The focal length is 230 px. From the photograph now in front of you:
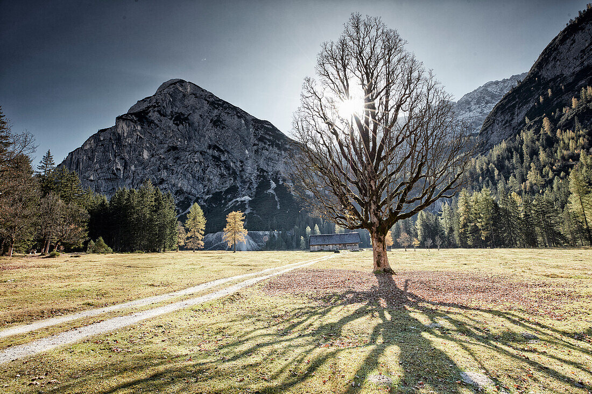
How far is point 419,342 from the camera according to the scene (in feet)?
20.4

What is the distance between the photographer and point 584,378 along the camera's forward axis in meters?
4.29

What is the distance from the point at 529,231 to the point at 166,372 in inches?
3659

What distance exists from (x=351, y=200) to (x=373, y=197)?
2385mm

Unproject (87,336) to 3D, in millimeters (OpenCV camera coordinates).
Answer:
(-6743, 4525, 7516)

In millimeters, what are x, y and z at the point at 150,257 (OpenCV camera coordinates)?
(-24825, 10409, 39781)

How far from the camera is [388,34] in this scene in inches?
679

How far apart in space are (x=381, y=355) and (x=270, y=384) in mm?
2698

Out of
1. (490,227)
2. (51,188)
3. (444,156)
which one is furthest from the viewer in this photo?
(490,227)

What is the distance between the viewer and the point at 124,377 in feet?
15.4

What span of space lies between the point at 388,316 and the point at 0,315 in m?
15.8

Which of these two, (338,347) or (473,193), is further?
(473,193)

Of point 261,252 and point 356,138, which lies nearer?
point 356,138

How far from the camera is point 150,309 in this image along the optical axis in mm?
10844

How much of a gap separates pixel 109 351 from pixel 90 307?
24.1 feet

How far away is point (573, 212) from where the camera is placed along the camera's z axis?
6128 cm

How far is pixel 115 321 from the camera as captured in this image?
913 cm

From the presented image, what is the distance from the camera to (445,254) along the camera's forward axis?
43469 millimetres

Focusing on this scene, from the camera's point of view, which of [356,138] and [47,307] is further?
[356,138]

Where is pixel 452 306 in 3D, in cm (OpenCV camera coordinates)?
(676, 473, 1005)

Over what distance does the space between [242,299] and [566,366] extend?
11.9 metres

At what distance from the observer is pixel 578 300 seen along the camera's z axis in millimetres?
10062

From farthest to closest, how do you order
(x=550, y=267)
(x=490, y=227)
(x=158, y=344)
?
1. (x=490, y=227)
2. (x=550, y=267)
3. (x=158, y=344)
